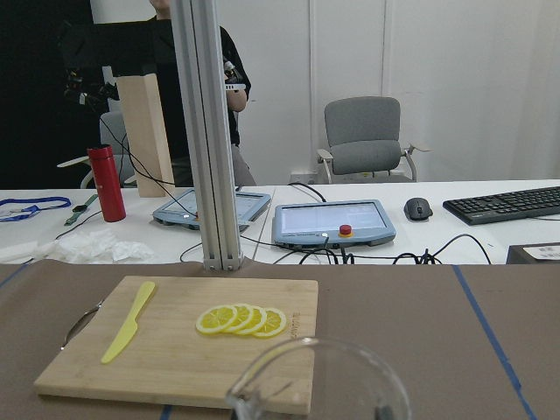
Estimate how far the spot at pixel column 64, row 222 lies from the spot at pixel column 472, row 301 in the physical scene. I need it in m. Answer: ~1.13 m
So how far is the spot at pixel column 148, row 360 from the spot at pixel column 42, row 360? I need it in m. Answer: ~0.16 m
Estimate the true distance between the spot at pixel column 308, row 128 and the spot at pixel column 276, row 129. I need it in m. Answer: ~0.20 m
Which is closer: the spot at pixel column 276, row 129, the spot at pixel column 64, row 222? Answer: The spot at pixel column 64, row 222
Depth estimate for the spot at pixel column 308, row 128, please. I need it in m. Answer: ~2.55 m
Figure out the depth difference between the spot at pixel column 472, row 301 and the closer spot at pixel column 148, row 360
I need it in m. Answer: ~0.10 m
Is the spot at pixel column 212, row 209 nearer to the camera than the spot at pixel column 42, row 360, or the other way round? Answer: The spot at pixel column 42, row 360
